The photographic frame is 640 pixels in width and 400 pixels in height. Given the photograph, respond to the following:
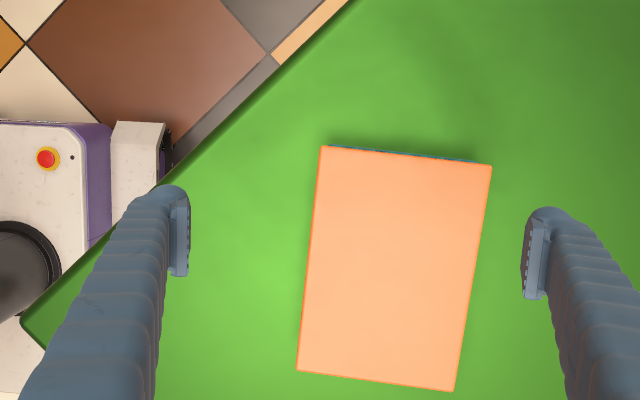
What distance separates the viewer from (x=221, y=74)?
1153mm

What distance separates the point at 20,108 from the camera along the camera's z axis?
120.0 centimetres

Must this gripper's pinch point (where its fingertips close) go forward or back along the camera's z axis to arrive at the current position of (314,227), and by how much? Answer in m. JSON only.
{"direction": "forward", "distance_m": 0.123}

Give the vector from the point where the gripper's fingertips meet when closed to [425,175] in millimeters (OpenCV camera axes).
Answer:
(65, -40, 109)

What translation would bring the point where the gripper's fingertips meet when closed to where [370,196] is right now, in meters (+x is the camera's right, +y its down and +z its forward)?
(0.021, -0.023, 0.115)

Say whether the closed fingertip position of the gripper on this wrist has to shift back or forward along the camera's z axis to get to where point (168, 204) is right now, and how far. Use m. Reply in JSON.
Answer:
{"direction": "back", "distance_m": 0.027}

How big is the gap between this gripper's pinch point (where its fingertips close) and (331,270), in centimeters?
13.4

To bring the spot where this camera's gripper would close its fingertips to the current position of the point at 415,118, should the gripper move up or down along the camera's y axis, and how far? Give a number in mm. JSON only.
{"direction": "up", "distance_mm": 91}

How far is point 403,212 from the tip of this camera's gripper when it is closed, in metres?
0.125

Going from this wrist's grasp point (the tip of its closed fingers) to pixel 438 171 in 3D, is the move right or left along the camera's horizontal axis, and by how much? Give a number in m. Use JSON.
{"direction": "right", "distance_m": 0.075}

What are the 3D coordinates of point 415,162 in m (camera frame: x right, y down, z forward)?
(0.077, -0.030, 0.409)

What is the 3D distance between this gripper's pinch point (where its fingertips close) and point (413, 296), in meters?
0.153

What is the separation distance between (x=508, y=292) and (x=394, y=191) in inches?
5.95

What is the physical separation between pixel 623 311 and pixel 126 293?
14.6cm

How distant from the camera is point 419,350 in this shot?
437 mm

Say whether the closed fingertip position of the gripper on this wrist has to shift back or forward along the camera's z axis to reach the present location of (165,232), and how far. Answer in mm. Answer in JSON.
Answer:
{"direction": "back", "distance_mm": 68}

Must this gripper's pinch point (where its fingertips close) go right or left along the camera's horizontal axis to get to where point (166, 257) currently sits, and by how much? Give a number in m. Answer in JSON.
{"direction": "left", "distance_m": 0.091}

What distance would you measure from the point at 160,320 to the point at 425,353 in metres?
0.309

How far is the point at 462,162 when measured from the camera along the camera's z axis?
40.8 centimetres

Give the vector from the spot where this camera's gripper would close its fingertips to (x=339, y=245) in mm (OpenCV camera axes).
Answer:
(-4, 18, 124)
